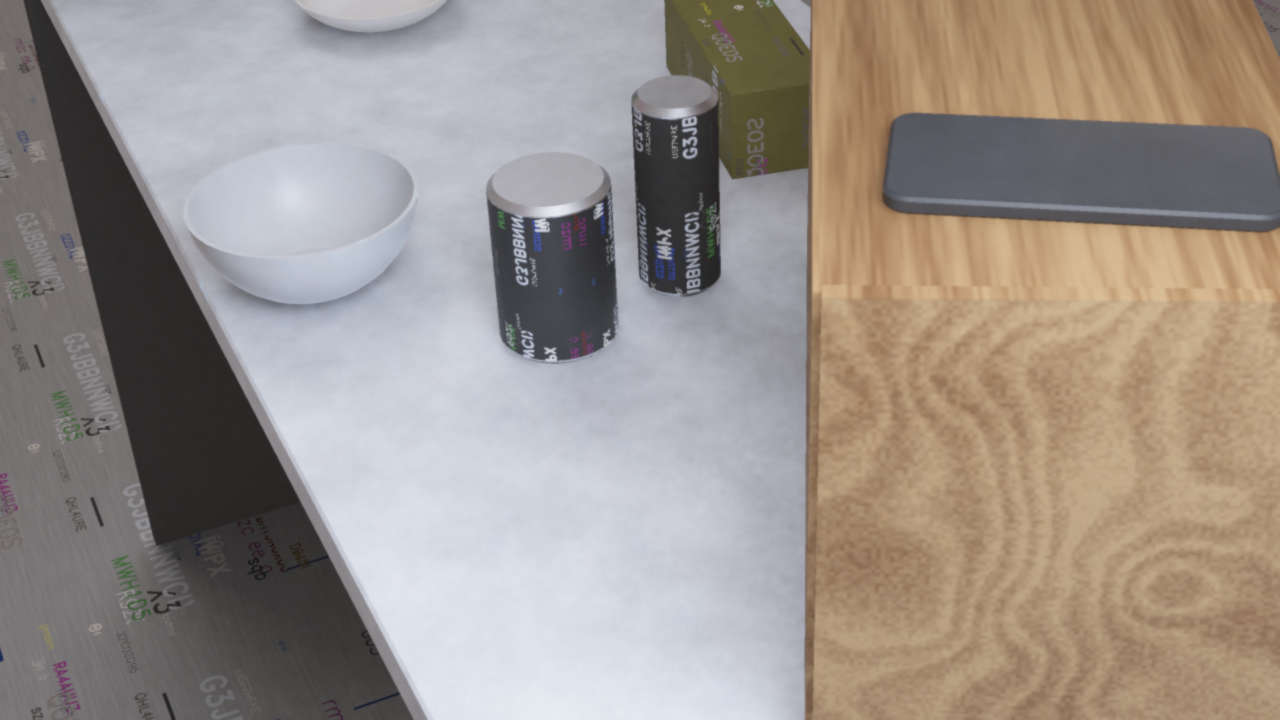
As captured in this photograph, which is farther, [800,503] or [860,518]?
[800,503]

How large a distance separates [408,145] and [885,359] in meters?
0.720

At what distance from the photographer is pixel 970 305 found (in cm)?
71.3

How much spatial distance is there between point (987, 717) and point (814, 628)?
91 mm

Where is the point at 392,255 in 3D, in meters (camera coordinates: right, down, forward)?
(-0.157, -0.066, 1.190)

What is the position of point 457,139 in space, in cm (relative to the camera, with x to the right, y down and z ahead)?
(-13.5, -16.3, 138.6)

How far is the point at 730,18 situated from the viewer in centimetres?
138.3

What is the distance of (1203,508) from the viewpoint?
0.760 meters

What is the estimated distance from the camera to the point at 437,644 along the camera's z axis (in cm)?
94.3

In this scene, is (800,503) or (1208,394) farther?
(800,503)

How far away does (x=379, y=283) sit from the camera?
122.5cm

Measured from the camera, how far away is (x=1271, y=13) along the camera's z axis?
313.1cm

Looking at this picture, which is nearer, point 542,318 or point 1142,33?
point 1142,33

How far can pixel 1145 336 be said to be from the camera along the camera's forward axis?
2.346ft

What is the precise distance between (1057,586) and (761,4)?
71.6 cm

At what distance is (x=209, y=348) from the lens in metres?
2.001

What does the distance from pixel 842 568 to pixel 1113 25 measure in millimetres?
309
